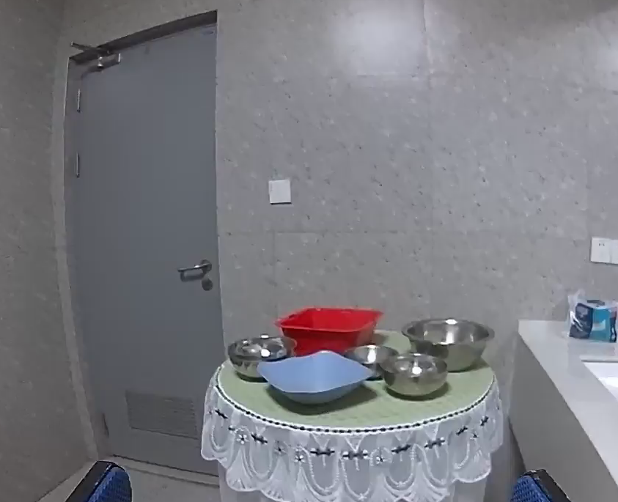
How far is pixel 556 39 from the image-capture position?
1.646m

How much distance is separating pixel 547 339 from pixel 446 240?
58.2 cm

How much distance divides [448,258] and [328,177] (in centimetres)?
59.8

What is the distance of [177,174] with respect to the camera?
2.176 m

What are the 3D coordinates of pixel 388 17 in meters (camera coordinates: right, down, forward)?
(0.334, -1.043, 1.838)

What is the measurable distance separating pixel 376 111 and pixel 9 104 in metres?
1.846

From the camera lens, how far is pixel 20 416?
1947mm

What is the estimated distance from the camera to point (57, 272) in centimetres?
234.5

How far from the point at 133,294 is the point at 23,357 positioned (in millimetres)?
692

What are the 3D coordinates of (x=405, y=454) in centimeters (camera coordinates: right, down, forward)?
(17.9, 36.9, 77.7)

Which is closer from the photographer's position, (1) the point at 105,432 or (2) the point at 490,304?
(2) the point at 490,304

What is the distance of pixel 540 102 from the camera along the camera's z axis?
168.3cm

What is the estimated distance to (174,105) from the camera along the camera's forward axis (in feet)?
7.109

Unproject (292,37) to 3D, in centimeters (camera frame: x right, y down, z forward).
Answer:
(-7.5, -98.4, 195.7)

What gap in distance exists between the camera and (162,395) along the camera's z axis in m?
2.293

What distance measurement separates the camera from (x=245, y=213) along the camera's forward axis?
2058 millimetres

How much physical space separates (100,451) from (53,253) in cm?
121.6

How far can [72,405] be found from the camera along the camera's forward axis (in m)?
2.341

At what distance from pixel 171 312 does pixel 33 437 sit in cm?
104.8
